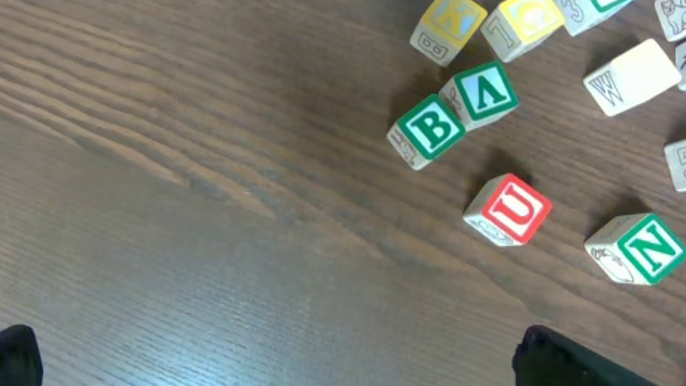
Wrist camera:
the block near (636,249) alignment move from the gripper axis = 20.0 centimetres right and 7.6 centimetres down
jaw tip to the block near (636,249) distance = 26.2 centimetres
